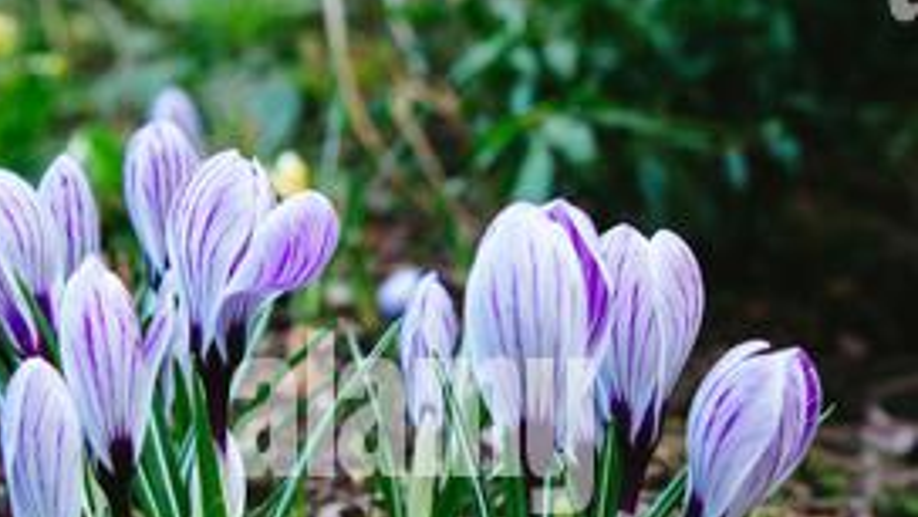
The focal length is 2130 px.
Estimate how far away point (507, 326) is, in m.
0.384
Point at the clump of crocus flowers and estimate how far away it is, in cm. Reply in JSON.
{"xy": [585, 471], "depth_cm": 42.1}
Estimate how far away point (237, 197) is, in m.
0.382
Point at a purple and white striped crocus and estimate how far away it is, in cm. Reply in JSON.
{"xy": [241, 261], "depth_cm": 38.6}
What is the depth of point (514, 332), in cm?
38.5
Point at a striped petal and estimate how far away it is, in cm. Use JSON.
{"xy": [528, 329], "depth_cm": 38.4}
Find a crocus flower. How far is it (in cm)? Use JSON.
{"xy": [646, 339], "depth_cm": 39.6}
